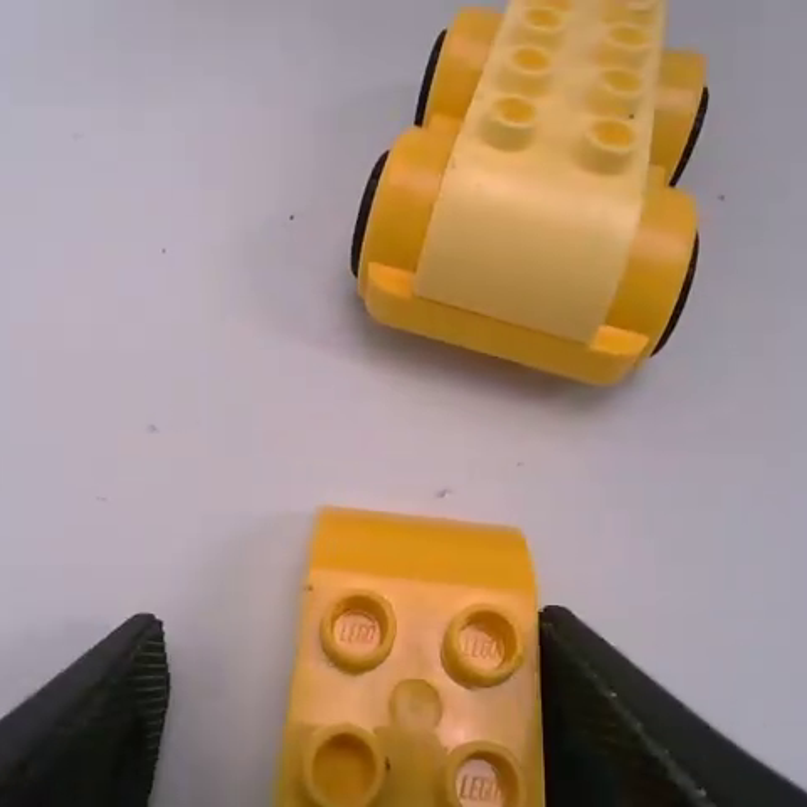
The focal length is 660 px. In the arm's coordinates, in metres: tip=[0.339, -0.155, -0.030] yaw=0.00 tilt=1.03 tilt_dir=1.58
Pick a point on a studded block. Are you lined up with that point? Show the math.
Studded block: at (417, 658)
Going straight down, the gripper lands at: (350, 648)
Error right in the image ~ 0.009 m
Error up in the image ~ -0.003 m
Image right, in the arm's axes = (cos(yaw), sin(yaw)) = (cos(0.00), sin(0.00)) = (1.000, 0.000)
Image up, in the arm's axes = (-sin(yaw), cos(yaw)) = (0.000, 1.000)
Move = error right * image right + error up * image up = 0.009 * (1.000, 0.000) + (-0.003) * (0.000, 1.000) = (0.009, -0.003) m
Goal = tip + move = (0.339, -0.155) + (0.009, -0.003) = (0.348, -0.158) m
Length of the move = sqrt(0.009**2 + (-0.003)**2) = 0.009 m
Lined up (within 0.02 m)? 0.009 < 0.02, so yes
